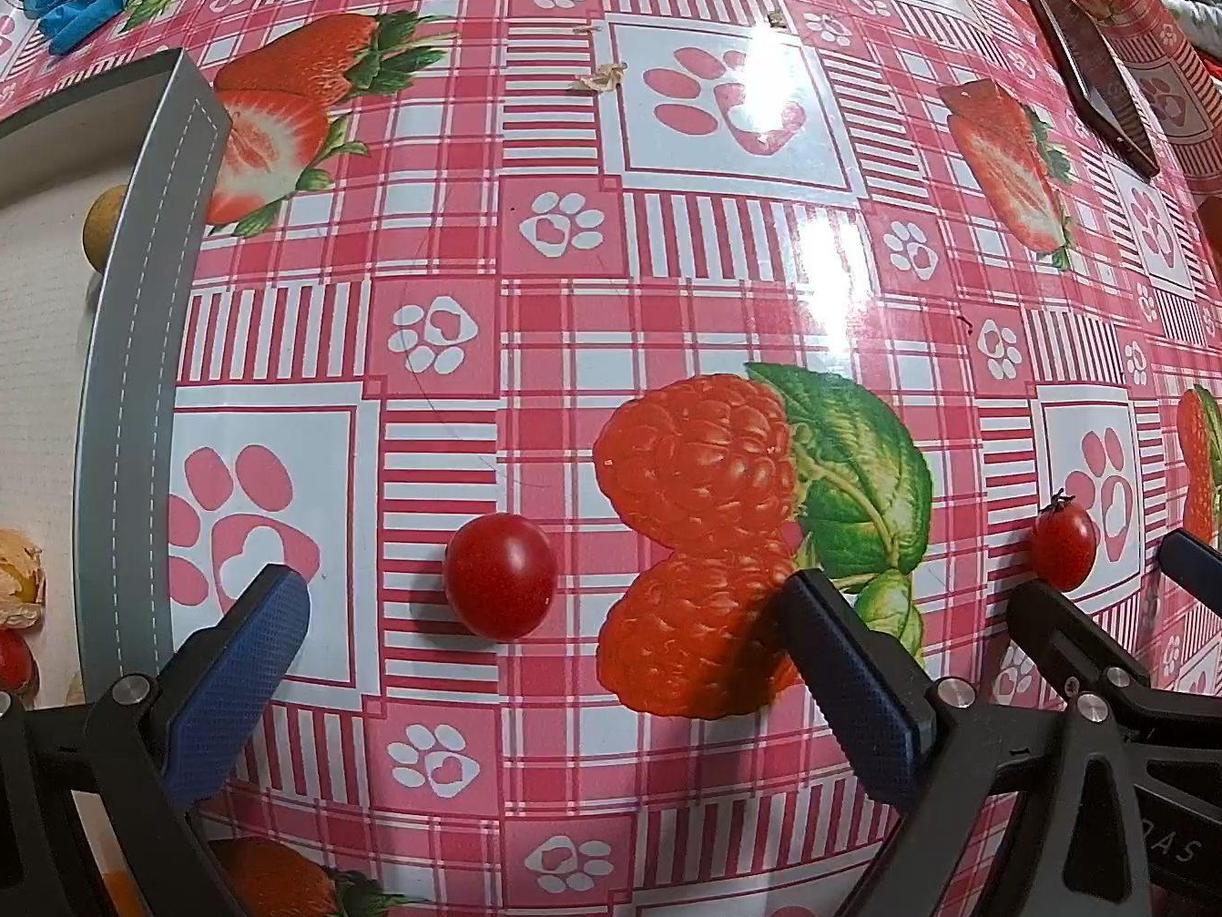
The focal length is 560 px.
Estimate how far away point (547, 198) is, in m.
0.131
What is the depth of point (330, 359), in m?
0.123
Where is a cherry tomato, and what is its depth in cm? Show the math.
Pixel: (497, 557)
Edge pixels: (443, 577), (555, 577)
Apparent span = 555 − 443 = 112 px
True span ≈ 2.0 cm
Depth = focal length × true span ÷ apparent span = 560 × 2.0 ÷ 112 = 10.0 cm
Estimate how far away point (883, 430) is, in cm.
11.9
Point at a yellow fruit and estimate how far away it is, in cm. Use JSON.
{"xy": [103, 216], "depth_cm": 10.2}
